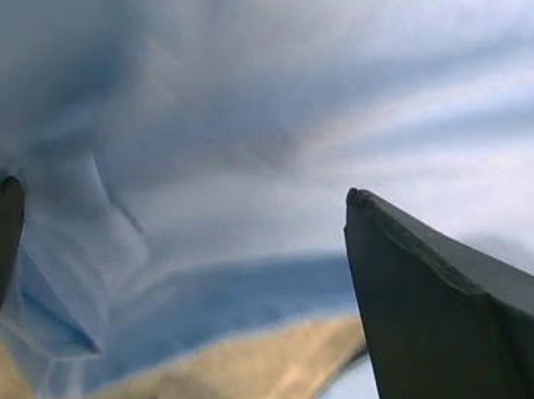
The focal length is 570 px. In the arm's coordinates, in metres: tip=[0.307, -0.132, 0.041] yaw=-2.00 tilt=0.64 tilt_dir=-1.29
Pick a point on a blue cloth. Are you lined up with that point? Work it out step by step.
Blue cloth: pixel (221, 38)
Spot straight below the gripper: (136, 147)
Offset right in the picture ≈ 0.027 m
Offset up in the picture ≈ 0.031 m
Picture right, in the arm's axes = (cos(yaw), sin(yaw)) = (cos(-2.00), sin(-2.00)) = (-0.416, -0.909)
Picture up, in the arm's axes = (-sin(yaw), cos(yaw)) = (0.909, -0.416)
Move = offset right · picture right + offset up · picture up = 0.027 · (-0.416, -0.909) + 0.031 · (0.909, -0.416) = (0.017, -0.037) m
New position = tip + move = (0.307, -0.132) + (0.017, -0.037) = (0.324, -0.169) m
Distance to move = √(0.017² + (-0.037)²) = 0.041 m
Lined up (within 0.02 m)? 0.041 ≥ 0.02, so no
